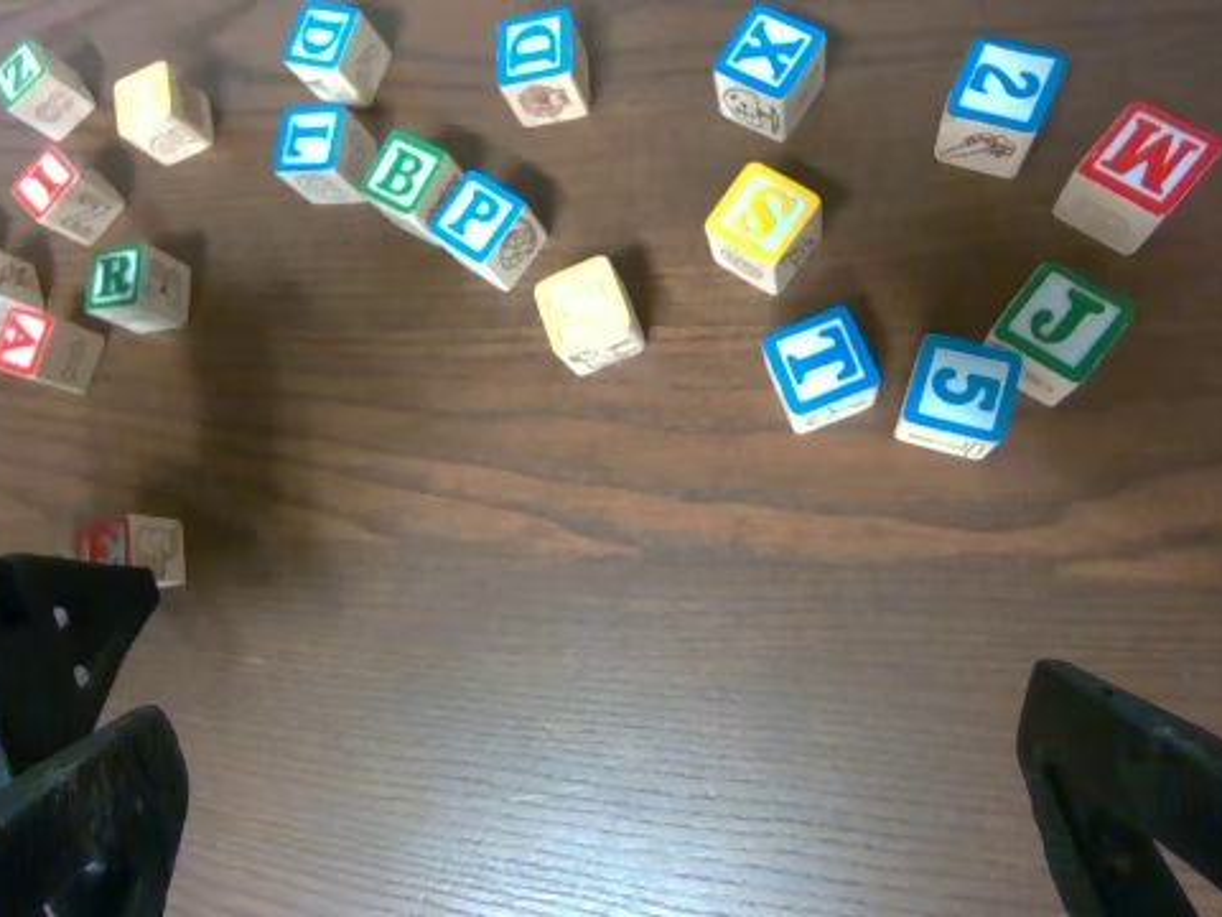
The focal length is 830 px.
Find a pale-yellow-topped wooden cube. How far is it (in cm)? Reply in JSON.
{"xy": [161, 110], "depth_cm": 37.4}
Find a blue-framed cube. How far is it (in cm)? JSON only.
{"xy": [818, 355], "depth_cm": 27.1}
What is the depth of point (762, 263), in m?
0.29
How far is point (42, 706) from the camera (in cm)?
24.5
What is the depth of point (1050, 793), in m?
0.09
